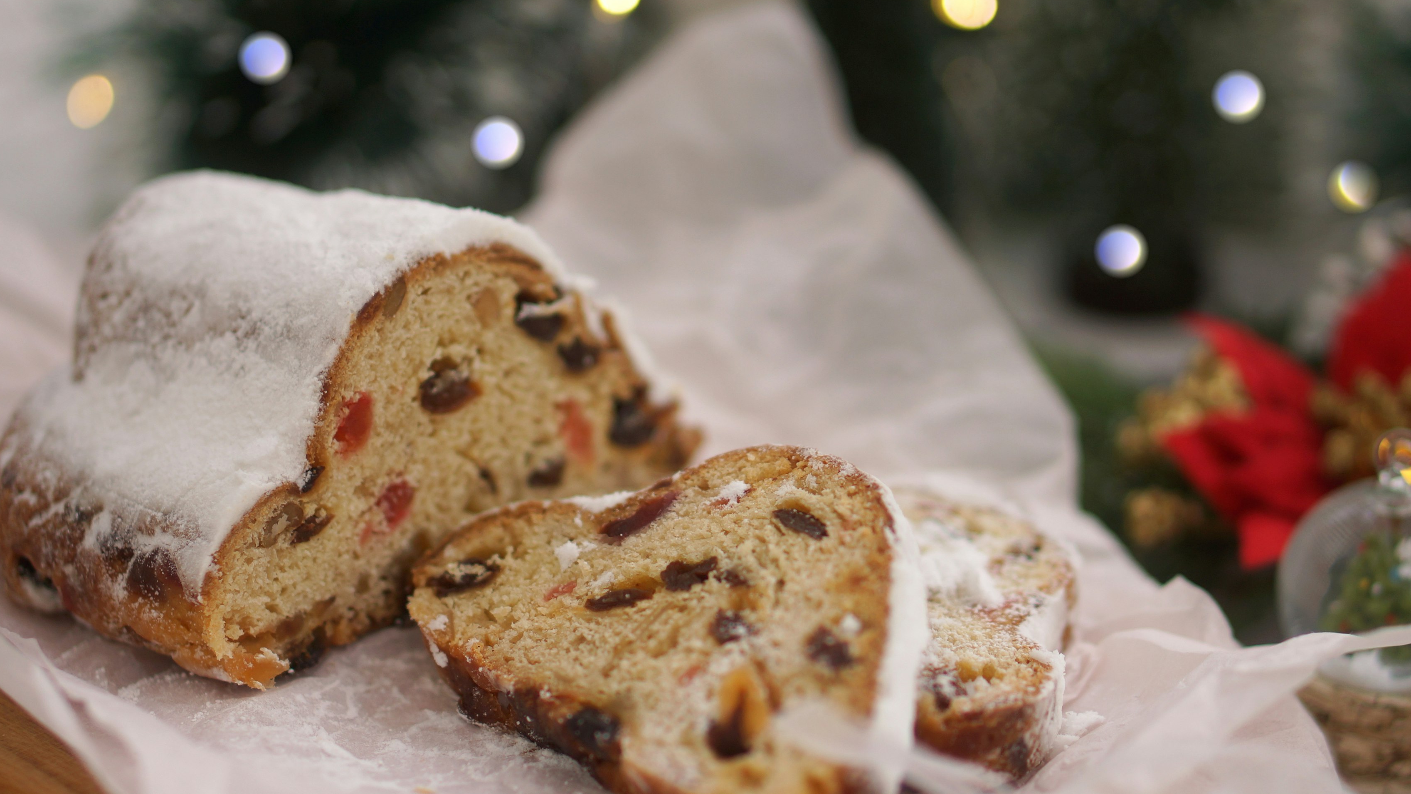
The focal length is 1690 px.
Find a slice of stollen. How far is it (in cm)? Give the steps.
Pixel: (691, 638)
Opposite edges: (409, 605), (917, 667)
Apparent size = sqrt((917 - 409)**2 + (667 - 605)**2) = 512 px
Actual size ~ 10.4 cm
Depth = focal length * actual size / apparent size = 1690 * 10.4 / 512 = 34.3 cm
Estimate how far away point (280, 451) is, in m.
0.363
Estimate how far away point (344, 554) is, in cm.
38.5
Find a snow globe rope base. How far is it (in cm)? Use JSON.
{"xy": [1397, 734], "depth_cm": 38.2}
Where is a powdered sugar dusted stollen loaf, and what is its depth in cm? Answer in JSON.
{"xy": [300, 418], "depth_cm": 36.4}
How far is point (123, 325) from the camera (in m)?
0.404
